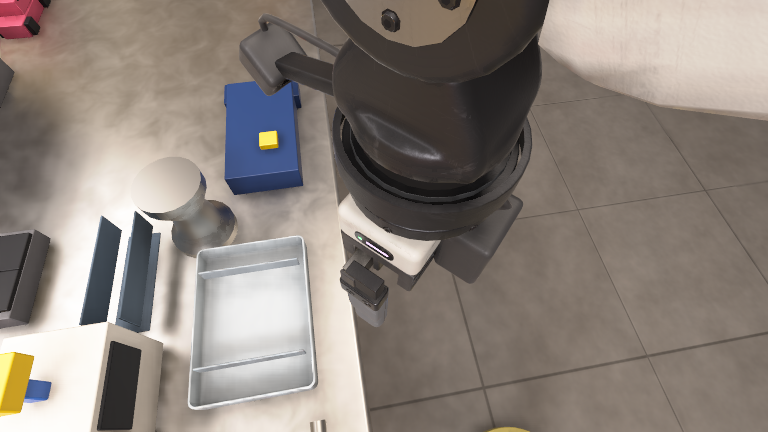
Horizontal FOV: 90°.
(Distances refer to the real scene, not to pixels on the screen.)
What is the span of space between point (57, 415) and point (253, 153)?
41.7cm

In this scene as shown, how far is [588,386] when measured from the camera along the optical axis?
4.281 ft

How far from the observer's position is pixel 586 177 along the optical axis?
1.717 m

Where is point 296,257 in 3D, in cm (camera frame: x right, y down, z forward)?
(-13.9, 6.6, 61.0)

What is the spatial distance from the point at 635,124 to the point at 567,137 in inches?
14.30

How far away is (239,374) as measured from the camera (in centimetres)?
52.6

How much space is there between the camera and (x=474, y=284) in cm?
147.1

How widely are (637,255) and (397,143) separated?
1.762m

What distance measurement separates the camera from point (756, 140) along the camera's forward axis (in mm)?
1834

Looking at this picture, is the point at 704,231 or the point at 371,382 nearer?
the point at 371,382

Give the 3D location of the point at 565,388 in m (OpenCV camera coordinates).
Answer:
(0.614, 0.584, 1.301)

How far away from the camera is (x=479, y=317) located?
4.629 ft

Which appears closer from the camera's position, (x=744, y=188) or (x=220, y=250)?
(x=220, y=250)

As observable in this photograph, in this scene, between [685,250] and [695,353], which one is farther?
[685,250]

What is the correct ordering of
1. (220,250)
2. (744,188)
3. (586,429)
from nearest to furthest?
(220,250) → (586,429) → (744,188)

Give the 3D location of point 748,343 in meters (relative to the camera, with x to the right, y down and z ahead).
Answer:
(1.310, 0.458, 1.381)

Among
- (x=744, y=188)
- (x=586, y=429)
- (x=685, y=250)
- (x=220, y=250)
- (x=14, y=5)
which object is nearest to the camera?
(x=220, y=250)

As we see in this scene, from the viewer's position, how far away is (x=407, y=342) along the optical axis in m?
1.365

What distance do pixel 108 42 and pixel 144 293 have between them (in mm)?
634

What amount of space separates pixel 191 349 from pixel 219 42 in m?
0.669

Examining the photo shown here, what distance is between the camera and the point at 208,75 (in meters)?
0.805

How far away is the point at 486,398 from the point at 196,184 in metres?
1.170

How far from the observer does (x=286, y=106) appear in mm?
700
